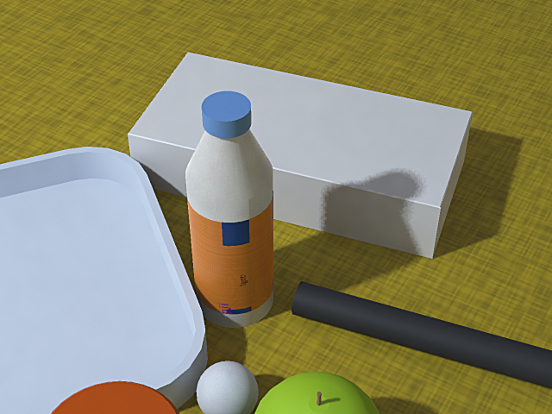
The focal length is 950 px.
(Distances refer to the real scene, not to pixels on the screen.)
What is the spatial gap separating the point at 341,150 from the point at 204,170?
0.567 feet

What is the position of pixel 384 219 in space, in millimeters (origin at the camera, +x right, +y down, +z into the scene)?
(81, 9, 716)

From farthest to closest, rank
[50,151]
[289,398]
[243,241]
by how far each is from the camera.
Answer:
[50,151] → [243,241] → [289,398]

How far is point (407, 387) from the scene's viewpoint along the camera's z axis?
641 millimetres

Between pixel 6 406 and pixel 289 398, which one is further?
pixel 6 406

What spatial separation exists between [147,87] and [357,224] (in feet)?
0.879

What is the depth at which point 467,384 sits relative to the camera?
0.643 m

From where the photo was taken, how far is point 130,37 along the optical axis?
3.092 ft

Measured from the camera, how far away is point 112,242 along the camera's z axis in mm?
735

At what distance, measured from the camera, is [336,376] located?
0.569m

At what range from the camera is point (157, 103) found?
77.7cm

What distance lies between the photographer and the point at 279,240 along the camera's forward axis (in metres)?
0.741

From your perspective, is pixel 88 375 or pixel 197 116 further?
pixel 197 116

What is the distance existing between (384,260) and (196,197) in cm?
18.7

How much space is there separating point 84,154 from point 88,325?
6.25 inches

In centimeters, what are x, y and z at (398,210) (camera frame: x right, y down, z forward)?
(9.0, 0.3, 70.5)

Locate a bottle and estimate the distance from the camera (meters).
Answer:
(231, 215), 0.601 meters

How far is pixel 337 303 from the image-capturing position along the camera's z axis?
0.662 meters

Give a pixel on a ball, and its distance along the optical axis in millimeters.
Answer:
(227,389), 595 millimeters
